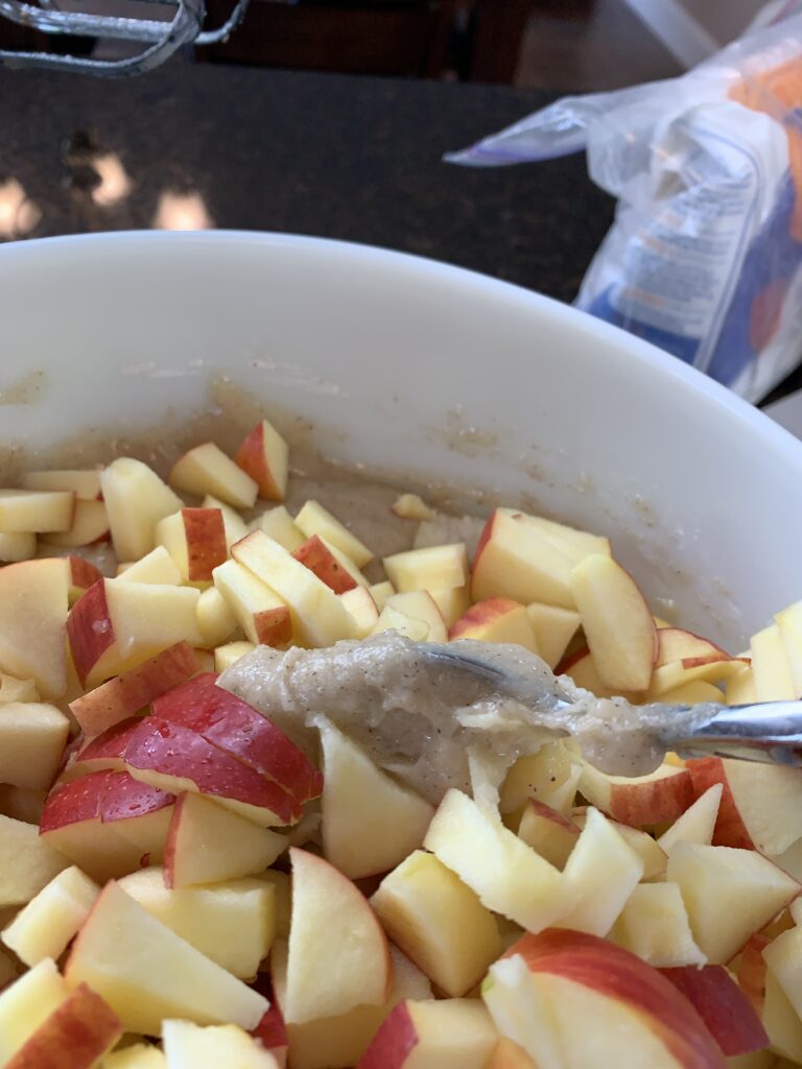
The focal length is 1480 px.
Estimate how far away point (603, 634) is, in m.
0.32
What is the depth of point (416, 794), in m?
0.28
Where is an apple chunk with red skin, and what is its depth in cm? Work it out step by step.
Location: (189, 767)
Edges: (99, 736), (301, 808)
Size in the image = √((301 - 99)² + (808 - 736)²) = 214 px
Physical size ≈ 3.8 cm
Depth = focal length × physical size / size in the image = 1480 × 3.8 / 214 = 26.3 cm
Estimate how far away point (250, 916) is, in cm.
25.9
